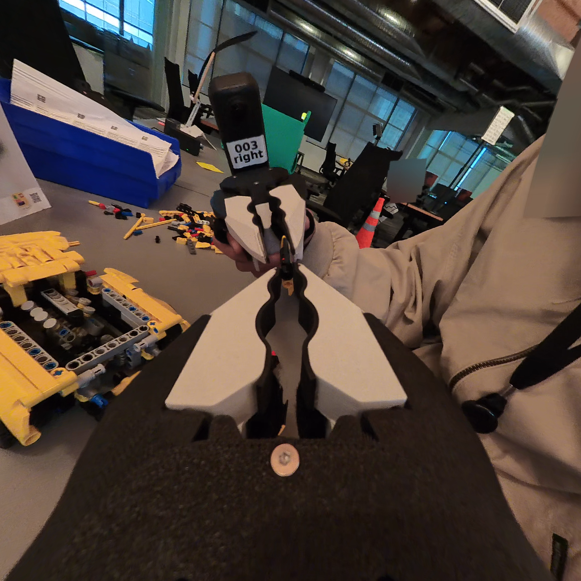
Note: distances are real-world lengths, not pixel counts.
[request] How far would I have to move to get from pixel (263, 319) to pixel (290, 2) in a straight line? Roughly is fine.
[reply] 643 centimeters
[request] Now find how far pixel (425, 85) is from pixel (215, 401). Roughly is fine.
[reply] 658 centimeters
[request] Pixel (215, 401) closer than 3 centimeters to the lens? Yes or no?
[reply] no
[request] Of the two, pixel (280, 205) and pixel (240, 320), which is closest to the camera?
[reply] pixel (240, 320)
[request] In this picture, how far from the camera is pixel (64, 185)? Roughly is fine.
[reply] 42 centimeters
[request] Could you estimate how far pixel (290, 2) is from the camera? Roughly is fine.
[reply] 419 centimeters
[request] camera to pixel (425, 85) distance pls
Roughly is fine.
[reply] 465 centimeters
[request] How far is pixel (263, 319) from where the picture was taken? Roughly is fine.
[reply] 10 centimeters
